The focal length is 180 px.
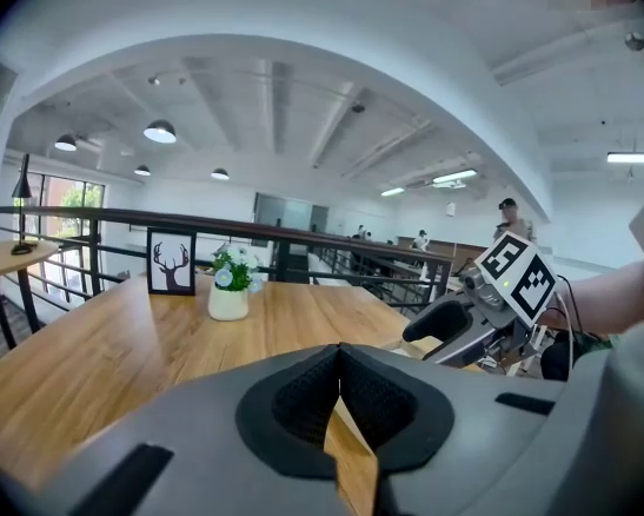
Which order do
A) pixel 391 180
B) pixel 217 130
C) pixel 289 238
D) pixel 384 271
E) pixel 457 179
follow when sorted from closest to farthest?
1. pixel 289 238
2. pixel 384 271
3. pixel 457 179
4. pixel 217 130
5. pixel 391 180

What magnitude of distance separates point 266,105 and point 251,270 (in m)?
4.327

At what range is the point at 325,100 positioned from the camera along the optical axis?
285.5cm

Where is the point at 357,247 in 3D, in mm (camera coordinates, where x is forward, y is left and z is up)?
(1043, -210, 59)

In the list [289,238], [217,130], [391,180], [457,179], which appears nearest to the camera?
[289,238]

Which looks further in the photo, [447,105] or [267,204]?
[267,204]

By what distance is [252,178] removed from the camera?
17.331 feet

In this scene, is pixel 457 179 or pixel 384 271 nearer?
pixel 384 271

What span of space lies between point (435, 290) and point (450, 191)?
4.539m

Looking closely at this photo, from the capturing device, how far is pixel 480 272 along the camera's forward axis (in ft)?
0.580

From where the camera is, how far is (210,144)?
461.0cm

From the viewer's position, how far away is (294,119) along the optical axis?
144.18 inches

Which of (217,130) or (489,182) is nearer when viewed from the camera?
(489,182)

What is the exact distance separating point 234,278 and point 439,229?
18.051ft

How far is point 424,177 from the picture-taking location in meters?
4.289

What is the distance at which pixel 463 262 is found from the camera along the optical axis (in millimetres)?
3792

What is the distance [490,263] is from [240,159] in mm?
6465

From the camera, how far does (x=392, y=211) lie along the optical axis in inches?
236.99

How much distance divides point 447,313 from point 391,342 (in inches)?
4.82

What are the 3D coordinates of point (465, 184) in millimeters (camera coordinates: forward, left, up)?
(3398, -3486, 1798)

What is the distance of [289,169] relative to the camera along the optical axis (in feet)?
18.075

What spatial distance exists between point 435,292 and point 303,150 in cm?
558.7

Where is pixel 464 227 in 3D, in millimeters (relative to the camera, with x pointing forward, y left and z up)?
(3848, -3723, 777)
